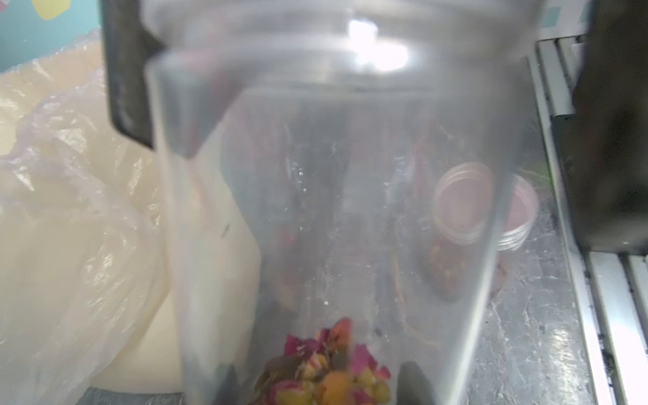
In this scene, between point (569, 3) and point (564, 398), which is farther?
point (569, 3)

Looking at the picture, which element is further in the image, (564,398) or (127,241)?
(564,398)

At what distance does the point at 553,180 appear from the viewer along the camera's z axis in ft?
1.185

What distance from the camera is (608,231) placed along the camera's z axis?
0.991 ft

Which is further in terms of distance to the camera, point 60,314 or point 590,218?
point 590,218

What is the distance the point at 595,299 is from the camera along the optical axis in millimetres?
278

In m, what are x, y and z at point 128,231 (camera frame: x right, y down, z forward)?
(-0.097, 0.013, 0.142)

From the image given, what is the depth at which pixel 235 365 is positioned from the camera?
241 millimetres

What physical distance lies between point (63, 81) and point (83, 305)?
0.752 ft

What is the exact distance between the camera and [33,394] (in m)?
0.128

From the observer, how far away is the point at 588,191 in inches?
13.14

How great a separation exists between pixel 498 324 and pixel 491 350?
26 mm

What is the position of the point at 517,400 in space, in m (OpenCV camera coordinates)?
(0.159, 0.153, 0.240)

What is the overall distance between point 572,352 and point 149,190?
34.6 centimetres

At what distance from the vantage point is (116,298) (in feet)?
0.465

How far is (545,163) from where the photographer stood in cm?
38.0

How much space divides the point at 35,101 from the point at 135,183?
227mm
